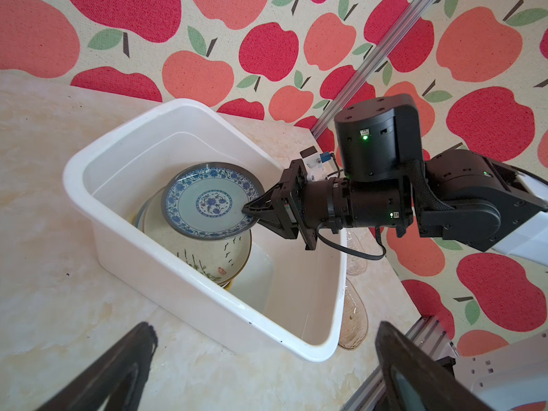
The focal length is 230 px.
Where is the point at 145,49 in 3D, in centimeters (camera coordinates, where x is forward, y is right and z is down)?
(47.1, -27.5, -31.2)

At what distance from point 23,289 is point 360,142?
416mm

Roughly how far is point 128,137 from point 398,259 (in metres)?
0.832

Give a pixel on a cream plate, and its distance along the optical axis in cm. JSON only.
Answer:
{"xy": [214, 258], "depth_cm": 37.7}

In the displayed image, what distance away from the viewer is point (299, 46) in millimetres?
643

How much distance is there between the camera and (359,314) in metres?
0.559

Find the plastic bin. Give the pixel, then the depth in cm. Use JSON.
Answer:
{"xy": [188, 285], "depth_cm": 21.5}

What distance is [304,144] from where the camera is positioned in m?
0.858

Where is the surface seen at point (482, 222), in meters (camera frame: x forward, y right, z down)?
(0.200, 0.173, 0.013)

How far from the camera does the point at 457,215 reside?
20.3 centimetres

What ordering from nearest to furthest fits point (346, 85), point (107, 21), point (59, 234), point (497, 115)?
point (59, 234)
point (107, 21)
point (497, 115)
point (346, 85)

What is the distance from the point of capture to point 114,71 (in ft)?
1.551

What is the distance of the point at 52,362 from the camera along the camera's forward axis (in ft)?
0.833

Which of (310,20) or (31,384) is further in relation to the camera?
(310,20)

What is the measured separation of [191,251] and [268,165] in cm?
17.9

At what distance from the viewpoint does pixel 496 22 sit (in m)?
0.578

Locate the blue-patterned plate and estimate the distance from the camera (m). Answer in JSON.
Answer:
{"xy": [210, 201], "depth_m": 0.353}

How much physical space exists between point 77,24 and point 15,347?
1.579 feet

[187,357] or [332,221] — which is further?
[187,357]

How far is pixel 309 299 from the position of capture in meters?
0.349
